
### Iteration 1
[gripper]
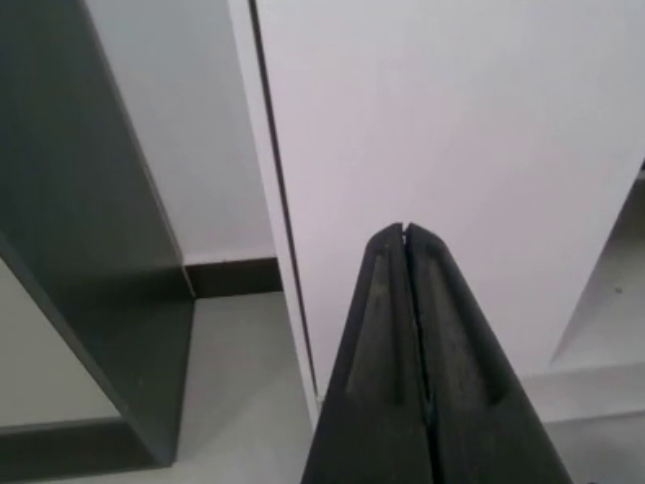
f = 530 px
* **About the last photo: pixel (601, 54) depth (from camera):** 0.266 m

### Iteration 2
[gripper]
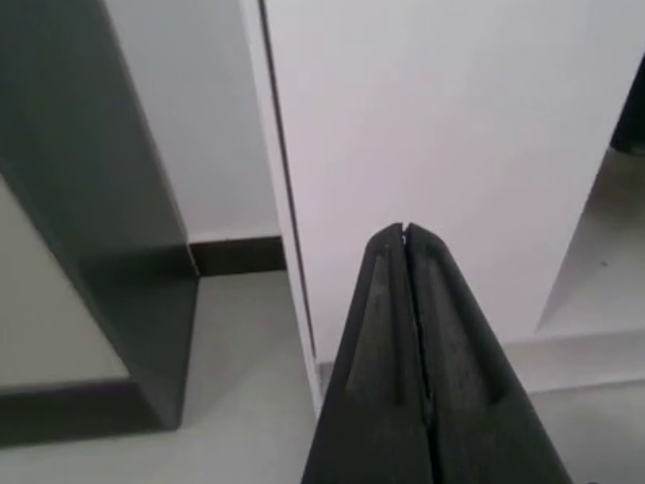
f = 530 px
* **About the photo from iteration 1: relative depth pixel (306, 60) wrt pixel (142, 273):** -0.306 m
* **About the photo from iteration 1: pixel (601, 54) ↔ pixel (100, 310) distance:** 0.411 m
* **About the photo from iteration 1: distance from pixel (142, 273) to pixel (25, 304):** 0.192 m
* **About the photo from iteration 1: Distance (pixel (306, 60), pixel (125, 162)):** 0.349 m
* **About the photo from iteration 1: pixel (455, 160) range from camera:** 0.310 m
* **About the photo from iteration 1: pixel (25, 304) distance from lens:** 0.377 m
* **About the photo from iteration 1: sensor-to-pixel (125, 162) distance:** 0.555 m
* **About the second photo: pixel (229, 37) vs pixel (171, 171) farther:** pixel (171, 171)
